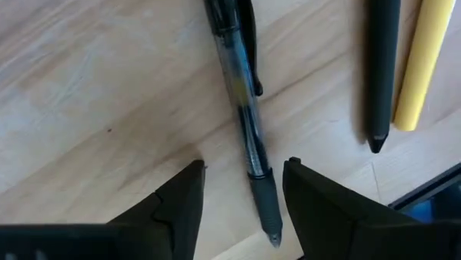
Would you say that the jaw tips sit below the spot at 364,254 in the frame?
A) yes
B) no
B
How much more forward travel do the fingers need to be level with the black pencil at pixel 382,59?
0.7 centimetres
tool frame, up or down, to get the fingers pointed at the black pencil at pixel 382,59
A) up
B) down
A
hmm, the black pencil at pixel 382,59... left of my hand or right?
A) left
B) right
B
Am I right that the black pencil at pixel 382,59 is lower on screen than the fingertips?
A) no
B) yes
A
